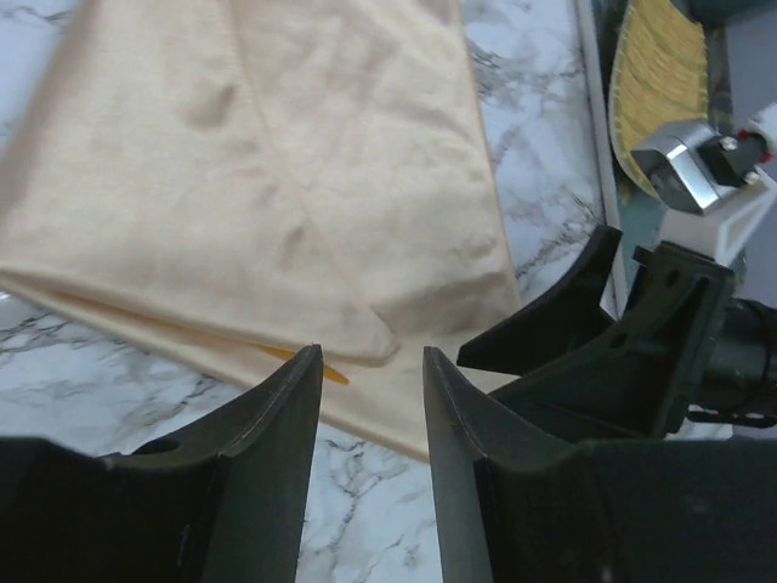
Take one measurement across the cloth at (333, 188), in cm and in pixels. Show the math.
Actual size: about 30.6 cm
Edges: (48, 73), (509, 259)
Size in pixels = sqrt((509 - 48)^2 + (259 - 73)^2) = 497 px
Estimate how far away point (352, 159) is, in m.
0.30
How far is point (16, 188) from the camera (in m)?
0.20
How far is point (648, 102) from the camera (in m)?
0.46
